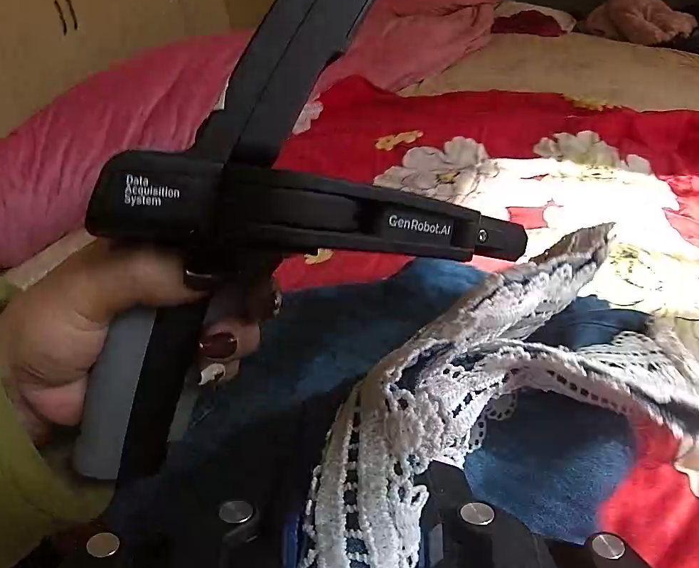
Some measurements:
the pink quilt at (89, 138) camera range: 50.9 centimeters.
estimated depth of the spot at (232, 295): 16.2 centimeters.
lens-to-spot at (60, 198) distance: 50.8 centimeters.
straight-line distance the pink quilt at (89, 138) to the spot at (409, 406): 60.5 centimeters.
sensor-to-spot at (628, 130) distance: 38.8 centimeters.
